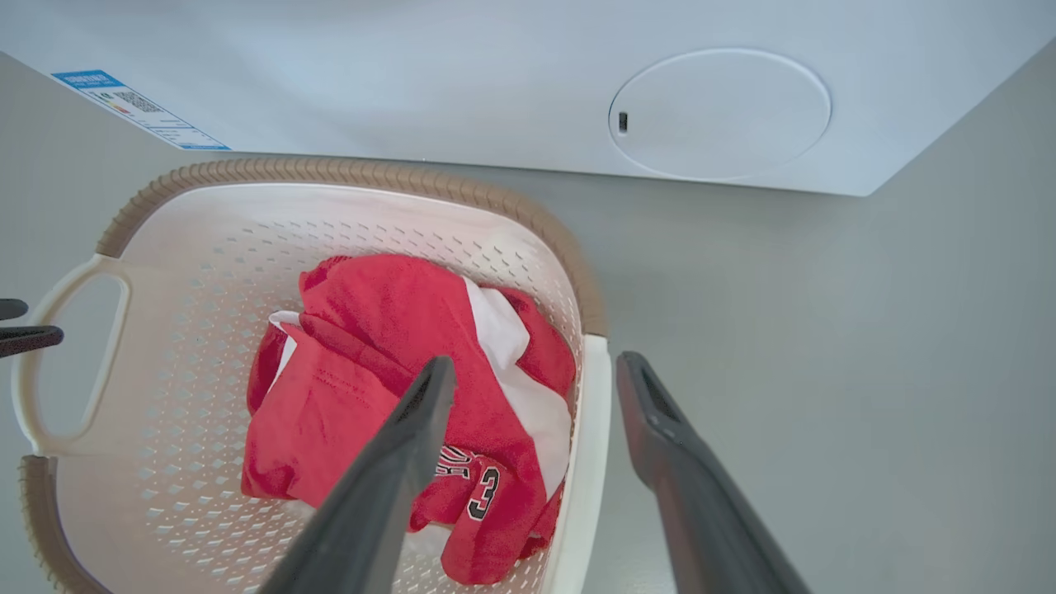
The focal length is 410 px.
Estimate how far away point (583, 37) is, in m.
0.161
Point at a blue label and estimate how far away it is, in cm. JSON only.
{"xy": [135, 106], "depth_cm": 30.7}
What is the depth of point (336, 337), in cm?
23.3
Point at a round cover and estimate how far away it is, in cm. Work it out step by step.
Location: (718, 113)
Edges: (610, 114), (830, 114)
Size in the image = 830 - 610 = 220 px
Actual size ≈ 9.9 cm
Distance = focal length · actual size / size in the image = 410 · 9.9 / 220 = 18.4 cm
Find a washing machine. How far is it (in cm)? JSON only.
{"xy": [462, 75], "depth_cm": 20.0}
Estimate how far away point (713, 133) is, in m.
0.208
